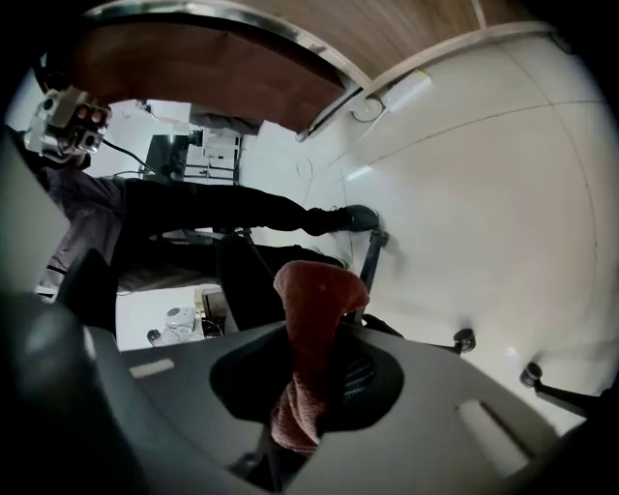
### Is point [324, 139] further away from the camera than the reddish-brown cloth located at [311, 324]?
Yes.

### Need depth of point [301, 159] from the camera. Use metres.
Approximately 0.894m.

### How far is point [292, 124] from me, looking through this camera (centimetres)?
44.0cm.

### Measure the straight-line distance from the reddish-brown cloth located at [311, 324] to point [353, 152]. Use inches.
About 27.6in.

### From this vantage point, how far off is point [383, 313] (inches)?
The depth is 20.6in.

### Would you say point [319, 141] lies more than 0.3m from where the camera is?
Yes.

